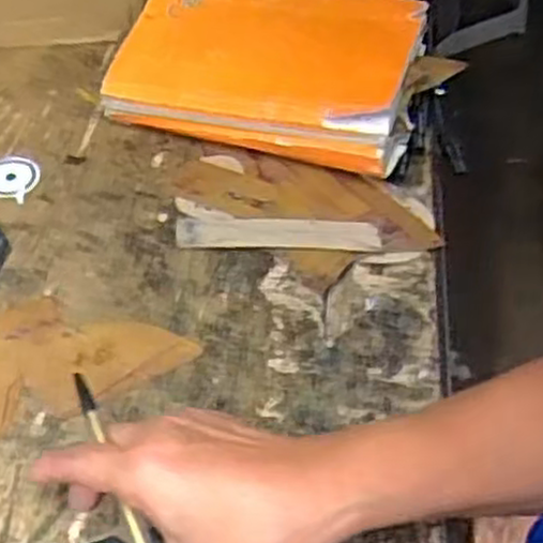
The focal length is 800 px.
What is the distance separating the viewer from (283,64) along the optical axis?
536 millimetres

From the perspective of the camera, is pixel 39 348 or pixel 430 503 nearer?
pixel 430 503

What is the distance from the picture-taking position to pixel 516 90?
5.579ft

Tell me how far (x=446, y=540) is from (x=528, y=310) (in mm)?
1065

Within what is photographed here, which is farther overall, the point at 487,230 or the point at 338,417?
the point at 487,230

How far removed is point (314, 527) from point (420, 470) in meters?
0.052

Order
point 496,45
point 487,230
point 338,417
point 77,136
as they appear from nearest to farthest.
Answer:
1. point 338,417
2. point 77,136
3. point 487,230
4. point 496,45

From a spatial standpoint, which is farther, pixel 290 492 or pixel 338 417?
pixel 338 417

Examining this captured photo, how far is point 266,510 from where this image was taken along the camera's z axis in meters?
0.320

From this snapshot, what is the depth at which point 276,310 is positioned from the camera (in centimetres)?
47.7

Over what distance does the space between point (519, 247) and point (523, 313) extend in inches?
4.93

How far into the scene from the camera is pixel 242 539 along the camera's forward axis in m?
0.316

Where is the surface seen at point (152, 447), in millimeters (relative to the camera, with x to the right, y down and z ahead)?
(-50, 73, 332)

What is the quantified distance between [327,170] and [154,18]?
174 millimetres

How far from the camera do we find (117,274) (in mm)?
489

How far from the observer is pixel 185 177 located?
0.540 meters

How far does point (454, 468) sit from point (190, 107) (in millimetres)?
298

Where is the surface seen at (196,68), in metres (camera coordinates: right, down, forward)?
(-0.051, -0.139, 0.543)

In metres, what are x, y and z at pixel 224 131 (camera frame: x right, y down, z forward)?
(-0.032, -0.094, 0.536)

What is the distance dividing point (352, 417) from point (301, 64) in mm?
239

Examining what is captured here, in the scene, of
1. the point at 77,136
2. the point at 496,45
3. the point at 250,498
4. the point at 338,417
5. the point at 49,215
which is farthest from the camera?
the point at 496,45

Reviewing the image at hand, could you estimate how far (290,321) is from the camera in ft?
1.549

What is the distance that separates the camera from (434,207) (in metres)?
0.538
